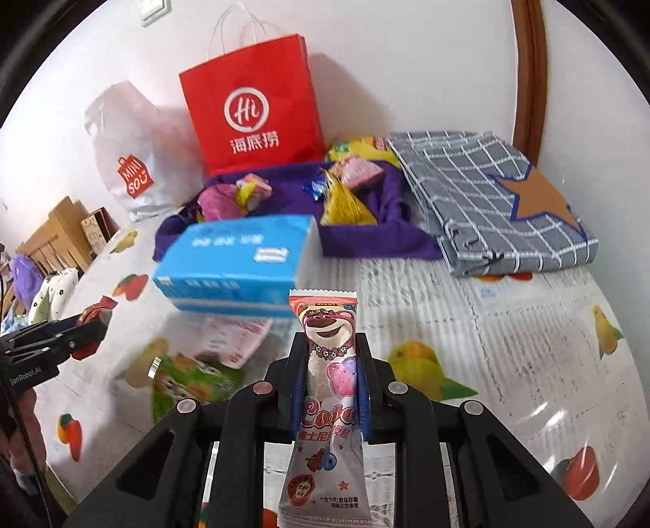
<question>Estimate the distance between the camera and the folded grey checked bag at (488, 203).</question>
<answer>28.1 cm</answer>
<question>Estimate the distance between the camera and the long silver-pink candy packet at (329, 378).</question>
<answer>9.4 cm</answer>
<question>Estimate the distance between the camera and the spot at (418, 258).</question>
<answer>25.5 cm</answer>
